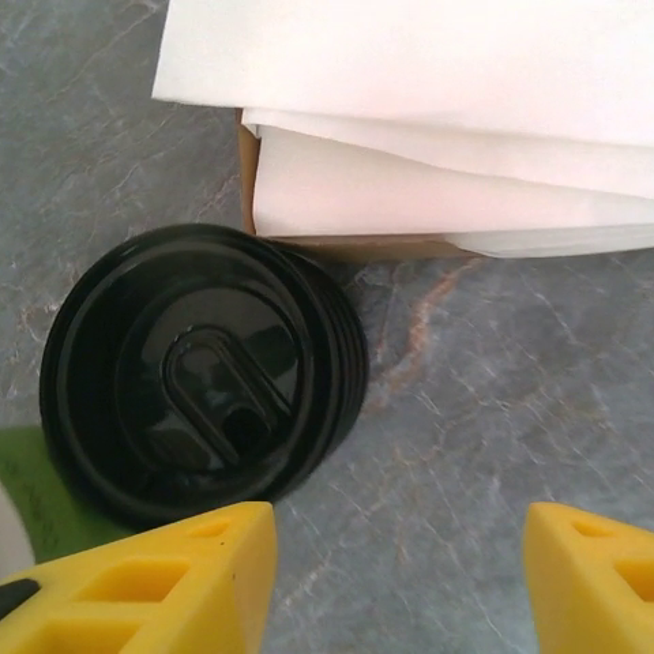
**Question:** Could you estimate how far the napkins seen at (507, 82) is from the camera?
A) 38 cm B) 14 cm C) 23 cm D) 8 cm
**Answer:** B)

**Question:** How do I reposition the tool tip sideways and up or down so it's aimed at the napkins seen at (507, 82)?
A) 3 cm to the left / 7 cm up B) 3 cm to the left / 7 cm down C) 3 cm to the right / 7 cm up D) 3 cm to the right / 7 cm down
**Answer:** C)

